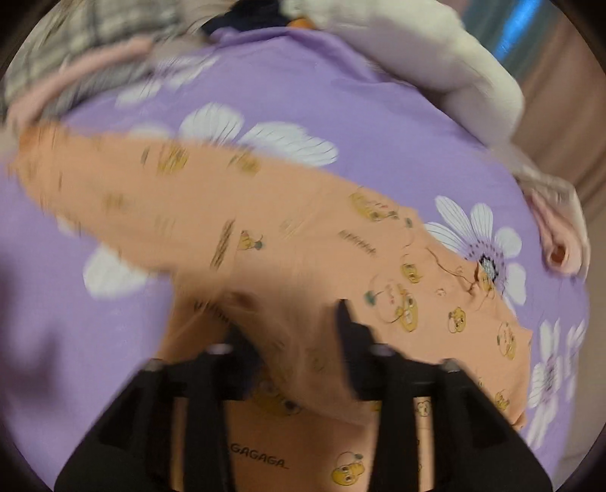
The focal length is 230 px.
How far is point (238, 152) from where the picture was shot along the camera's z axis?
186mm

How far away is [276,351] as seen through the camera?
0.112 metres

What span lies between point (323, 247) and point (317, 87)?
270mm

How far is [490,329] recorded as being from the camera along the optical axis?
169mm

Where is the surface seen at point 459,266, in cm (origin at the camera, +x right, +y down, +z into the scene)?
(15.8, 1.9, 19.8)

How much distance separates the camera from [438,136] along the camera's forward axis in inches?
11.50

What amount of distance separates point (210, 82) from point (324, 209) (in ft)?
0.797

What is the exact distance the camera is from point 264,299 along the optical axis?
12.6 cm

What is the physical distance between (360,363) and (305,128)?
0.243 m

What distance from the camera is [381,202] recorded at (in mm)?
198

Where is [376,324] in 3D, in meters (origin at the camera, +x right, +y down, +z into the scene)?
(0.047, 0.050, 0.140)

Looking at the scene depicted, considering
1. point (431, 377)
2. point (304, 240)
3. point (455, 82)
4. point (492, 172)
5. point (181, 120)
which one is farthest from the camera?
point (492, 172)

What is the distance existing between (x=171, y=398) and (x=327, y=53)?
0.455m

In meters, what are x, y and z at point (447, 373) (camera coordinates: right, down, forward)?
(0.050, 0.044, 0.062)

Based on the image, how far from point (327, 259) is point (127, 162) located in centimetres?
18.6

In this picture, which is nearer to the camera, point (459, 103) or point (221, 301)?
point (221, 301)

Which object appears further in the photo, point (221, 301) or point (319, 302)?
point (319, 302)

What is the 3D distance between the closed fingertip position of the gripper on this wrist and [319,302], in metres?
0.011

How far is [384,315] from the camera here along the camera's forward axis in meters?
0.146

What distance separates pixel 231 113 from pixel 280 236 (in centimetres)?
17.1

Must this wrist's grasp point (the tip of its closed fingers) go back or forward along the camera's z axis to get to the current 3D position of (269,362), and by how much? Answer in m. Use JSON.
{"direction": "back", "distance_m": 0.021}

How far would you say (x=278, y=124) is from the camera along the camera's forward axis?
23.0cm

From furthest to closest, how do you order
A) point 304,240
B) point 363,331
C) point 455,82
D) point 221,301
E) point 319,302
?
1. point 455,82
2. point 304,240
3. point 319,302
4. point 221,301
5. point 363,331

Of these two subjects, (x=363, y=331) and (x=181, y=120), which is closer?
(x=363, y=331)

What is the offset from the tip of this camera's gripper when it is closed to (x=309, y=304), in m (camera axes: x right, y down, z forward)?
(0.002, -0.003, 0.005)

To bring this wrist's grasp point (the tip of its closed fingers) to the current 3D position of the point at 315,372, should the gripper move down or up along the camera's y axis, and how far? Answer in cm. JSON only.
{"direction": "down", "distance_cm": 2.9}

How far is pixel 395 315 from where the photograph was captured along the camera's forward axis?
148 mm
